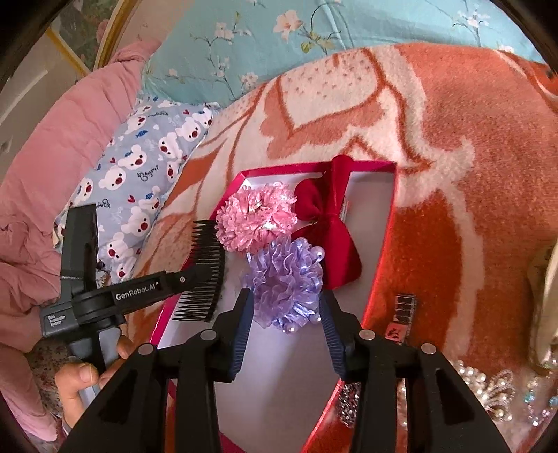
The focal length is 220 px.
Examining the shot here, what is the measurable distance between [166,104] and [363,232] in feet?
2.032

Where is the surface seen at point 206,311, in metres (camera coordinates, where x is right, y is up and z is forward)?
(-0.079, -0.074, 0.204)

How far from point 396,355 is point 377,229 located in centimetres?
11.8

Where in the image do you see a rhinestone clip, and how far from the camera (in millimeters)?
(349,404), 118 millimeters

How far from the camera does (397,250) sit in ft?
0.548

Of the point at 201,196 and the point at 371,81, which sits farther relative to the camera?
the point at 201,196

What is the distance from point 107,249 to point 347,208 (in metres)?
0.501

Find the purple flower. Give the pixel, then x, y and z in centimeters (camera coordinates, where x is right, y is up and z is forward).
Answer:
[286, 279], at (0.2, -3.0, 15.7)

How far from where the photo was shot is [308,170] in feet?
0.762

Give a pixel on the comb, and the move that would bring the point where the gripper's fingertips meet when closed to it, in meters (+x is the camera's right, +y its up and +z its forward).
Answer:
(206, 258), offset (-0.091, 0.014, 0.110)

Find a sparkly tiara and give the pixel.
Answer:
(495, 390)

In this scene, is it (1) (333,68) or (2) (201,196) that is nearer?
(1) (333,68)

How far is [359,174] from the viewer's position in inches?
7.87

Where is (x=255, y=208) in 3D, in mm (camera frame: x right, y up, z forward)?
(-29, 32, 223)

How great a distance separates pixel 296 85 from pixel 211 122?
0.997 ft

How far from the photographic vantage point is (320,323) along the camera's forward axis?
15.6 cm

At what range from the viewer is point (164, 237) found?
38.4cm

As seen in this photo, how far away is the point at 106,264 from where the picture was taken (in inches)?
15.45

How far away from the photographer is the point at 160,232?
40.8 cm

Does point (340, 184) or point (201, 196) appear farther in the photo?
point (201, 196)

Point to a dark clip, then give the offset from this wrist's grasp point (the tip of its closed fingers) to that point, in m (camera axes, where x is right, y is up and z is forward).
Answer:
(401, 317), offset (0.087, -0.022, 0.006)

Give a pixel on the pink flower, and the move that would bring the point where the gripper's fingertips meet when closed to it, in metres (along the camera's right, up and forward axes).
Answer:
(255, 218), offset (-0.030, 0.058, 0.087)

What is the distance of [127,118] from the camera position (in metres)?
0.424
